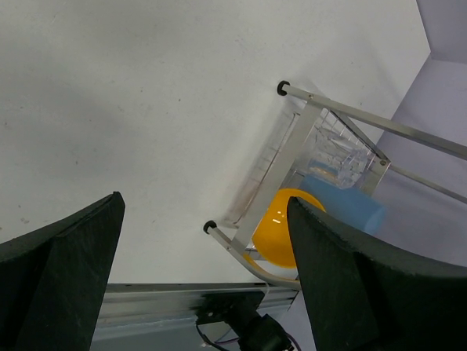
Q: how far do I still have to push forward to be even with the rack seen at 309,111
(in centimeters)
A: 27.4 centimeters
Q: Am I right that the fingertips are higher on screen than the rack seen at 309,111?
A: no
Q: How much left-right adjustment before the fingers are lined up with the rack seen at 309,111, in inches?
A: right 5.5 inches
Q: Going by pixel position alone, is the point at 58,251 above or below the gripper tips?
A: below
